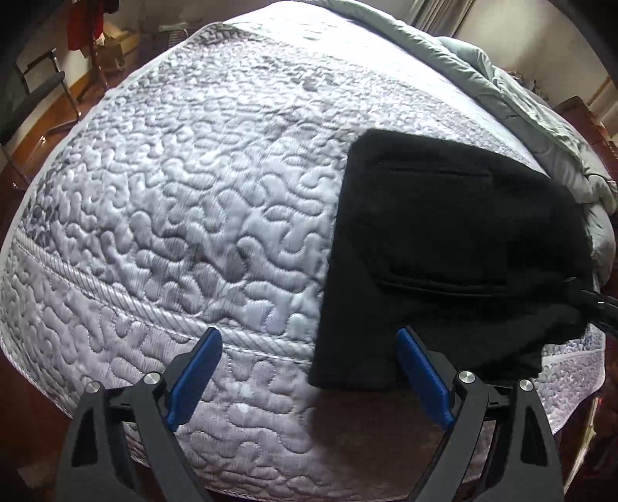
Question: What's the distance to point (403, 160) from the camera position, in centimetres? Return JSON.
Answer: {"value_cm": 15.2}

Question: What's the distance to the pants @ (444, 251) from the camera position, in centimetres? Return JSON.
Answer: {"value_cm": 12.8}

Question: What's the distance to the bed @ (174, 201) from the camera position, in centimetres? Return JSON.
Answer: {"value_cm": 17.7}

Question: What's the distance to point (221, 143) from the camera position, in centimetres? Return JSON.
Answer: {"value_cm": 21.2}

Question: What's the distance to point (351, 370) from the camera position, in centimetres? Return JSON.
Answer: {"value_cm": 12.1}

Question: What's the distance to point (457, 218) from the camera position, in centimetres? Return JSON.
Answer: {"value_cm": 12.9}

